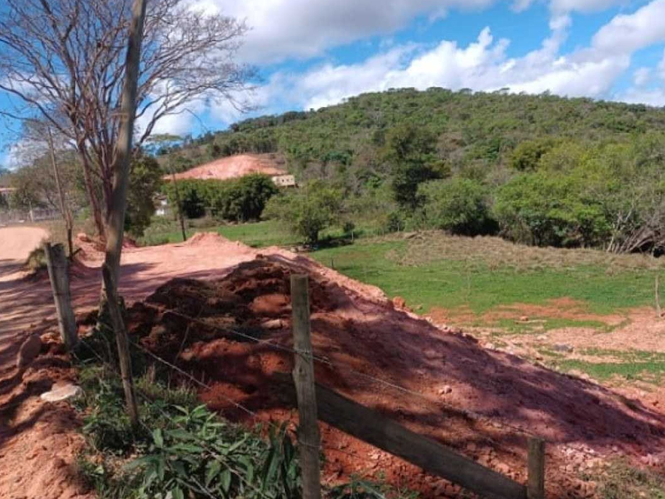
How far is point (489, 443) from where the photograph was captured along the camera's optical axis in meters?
3.59

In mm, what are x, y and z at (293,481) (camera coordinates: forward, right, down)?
(2172, -172, 1028)

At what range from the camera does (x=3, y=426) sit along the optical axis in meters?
3.34

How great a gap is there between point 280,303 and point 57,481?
9.62 ft

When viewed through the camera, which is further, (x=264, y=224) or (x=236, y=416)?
(x=264, y=224)

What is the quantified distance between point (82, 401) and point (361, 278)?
1848cm

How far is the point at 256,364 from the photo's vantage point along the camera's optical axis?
3833mm

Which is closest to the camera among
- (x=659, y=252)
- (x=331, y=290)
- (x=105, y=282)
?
(x=105, y=282)

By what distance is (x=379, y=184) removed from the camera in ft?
150

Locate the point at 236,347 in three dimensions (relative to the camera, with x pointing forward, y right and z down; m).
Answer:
(4.00, -0.78, 0.80)

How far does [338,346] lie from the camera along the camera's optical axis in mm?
4354

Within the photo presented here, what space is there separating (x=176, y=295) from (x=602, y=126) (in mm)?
58338

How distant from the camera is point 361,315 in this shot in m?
5.88

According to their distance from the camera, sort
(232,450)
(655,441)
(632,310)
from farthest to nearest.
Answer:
1. (632,310)
2. (655,441)
3. (232,450)

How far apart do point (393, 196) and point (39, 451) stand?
33.7 meters

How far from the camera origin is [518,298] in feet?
53.5

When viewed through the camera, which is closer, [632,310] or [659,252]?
[632,310]

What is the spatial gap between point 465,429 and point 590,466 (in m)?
1.06

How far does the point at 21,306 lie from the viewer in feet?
25.1

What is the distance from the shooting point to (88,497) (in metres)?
2.47

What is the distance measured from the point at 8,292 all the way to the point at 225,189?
1549 inches

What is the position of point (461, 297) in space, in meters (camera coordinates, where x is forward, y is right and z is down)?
(16.72, 4.46, 1.66)

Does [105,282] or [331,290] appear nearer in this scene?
[105,282]
